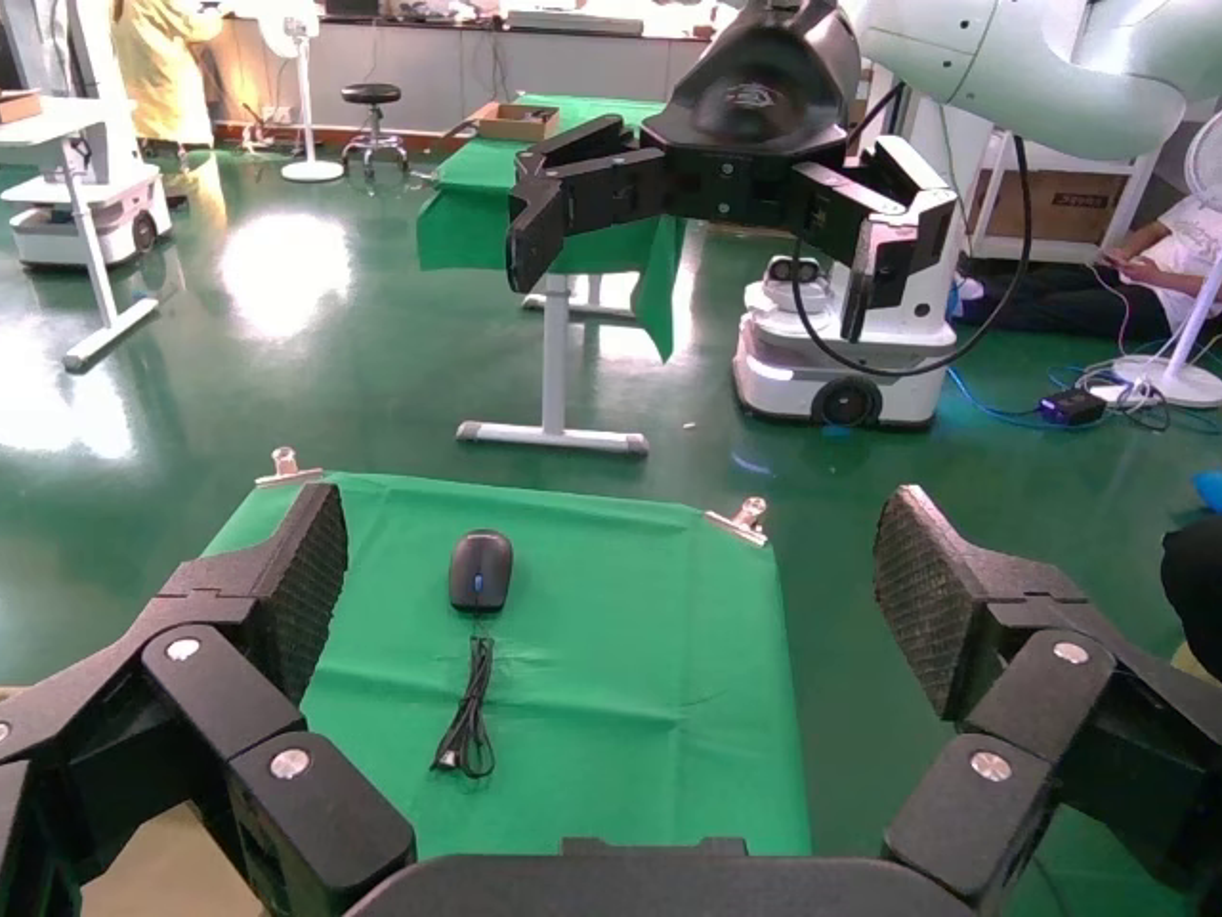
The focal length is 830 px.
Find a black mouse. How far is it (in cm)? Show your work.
Location: (480, 570)
Edge pixels: (449, 571), (510, 571)
Size in the image = 510 - 449 = 61 px
True size ≈ 5.9 cm
Depth = focal length · true size / size in the image = 830 · 5.9 / 61 = 80.3 cm
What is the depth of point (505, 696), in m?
0.708
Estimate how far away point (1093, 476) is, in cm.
229.8
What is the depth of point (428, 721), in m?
0.683
